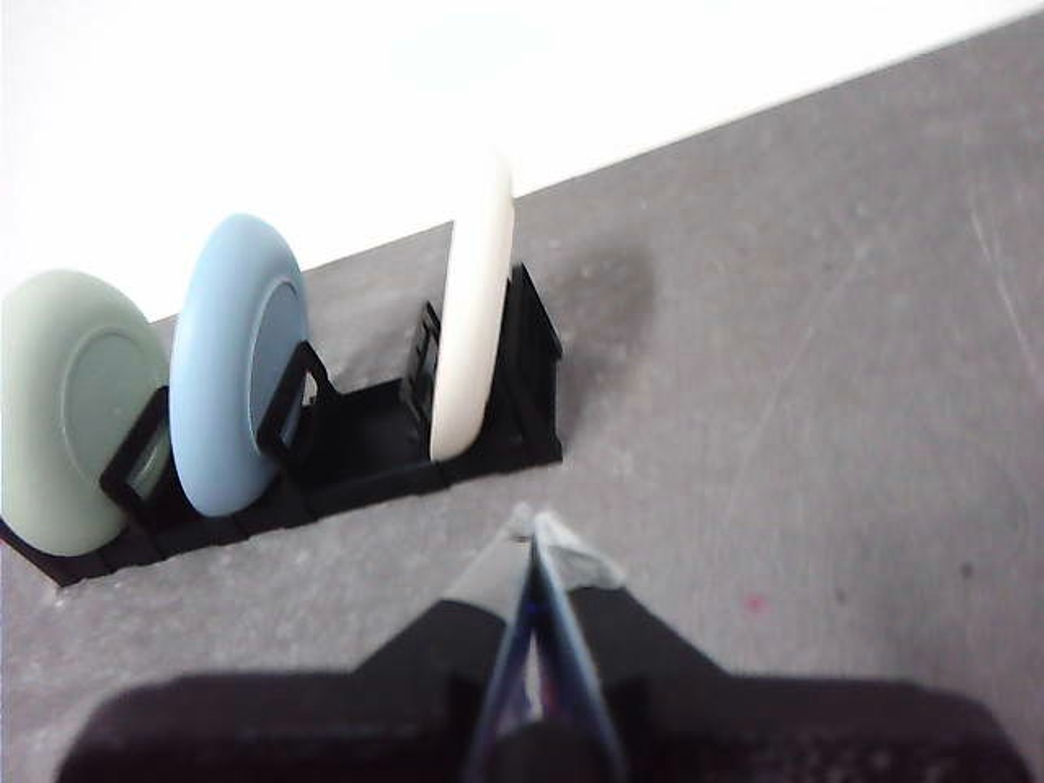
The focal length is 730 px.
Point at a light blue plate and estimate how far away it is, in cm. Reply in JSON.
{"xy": [245, 318], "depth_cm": 42.2}
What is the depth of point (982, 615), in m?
0.298
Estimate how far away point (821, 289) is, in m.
0.483
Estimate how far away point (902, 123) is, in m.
0.594
